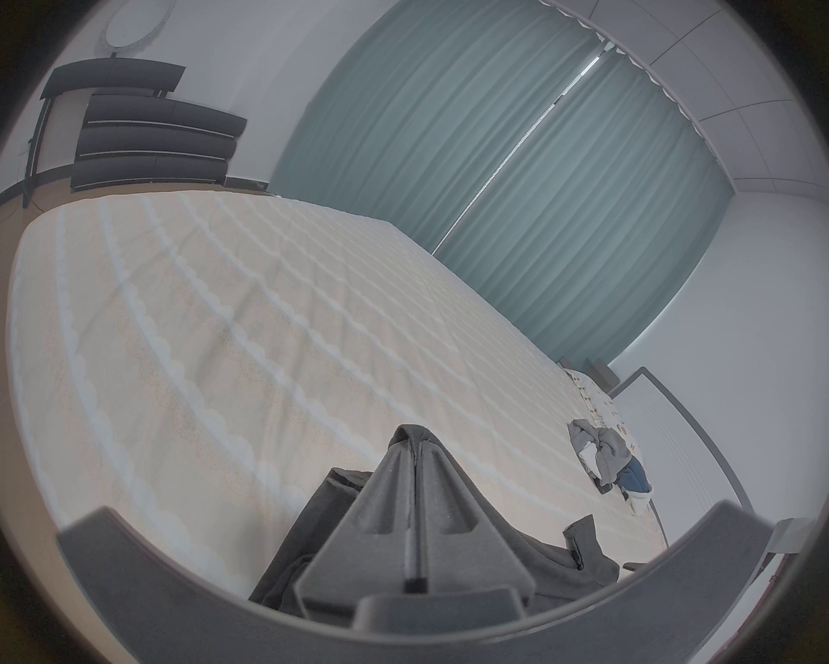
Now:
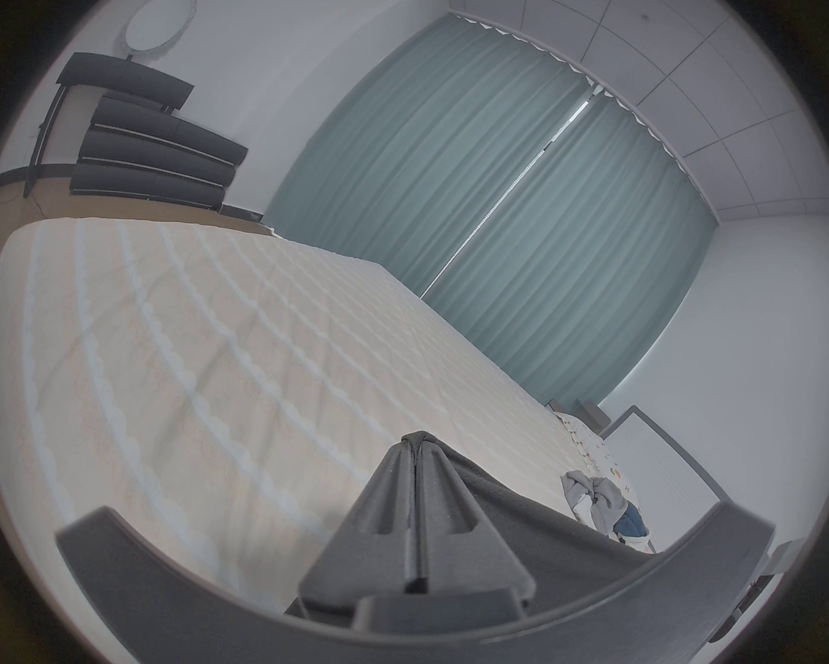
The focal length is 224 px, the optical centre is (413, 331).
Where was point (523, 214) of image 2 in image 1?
[535, 168]
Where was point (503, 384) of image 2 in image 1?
[514, 337]
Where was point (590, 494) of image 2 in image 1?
[595, 442]
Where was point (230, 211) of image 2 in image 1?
[235, 183]
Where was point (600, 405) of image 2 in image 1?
[610, 364]
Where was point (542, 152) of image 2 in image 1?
[552, 106]
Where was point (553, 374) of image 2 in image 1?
[565, 331]
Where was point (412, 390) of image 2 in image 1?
[425, 330]
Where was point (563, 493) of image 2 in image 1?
[569, 439]
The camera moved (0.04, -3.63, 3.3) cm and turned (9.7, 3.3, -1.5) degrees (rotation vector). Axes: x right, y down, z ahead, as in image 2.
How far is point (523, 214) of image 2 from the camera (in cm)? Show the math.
In image 1: (535, 168)
Lens distortion: too large to triangulate
Estimated depth: about 131.6 cm
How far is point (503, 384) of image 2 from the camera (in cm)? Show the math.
In image 1: (514, 337)
Lens distortion: small
Corrected for the turn = (514, 337) rotated by (-9.7, -3.3, 1.5) degrees = (500, 377)
Shift in y = 377 - 384 = -7 px, too small to triangulate
Estimated depth: about 102.7 cm
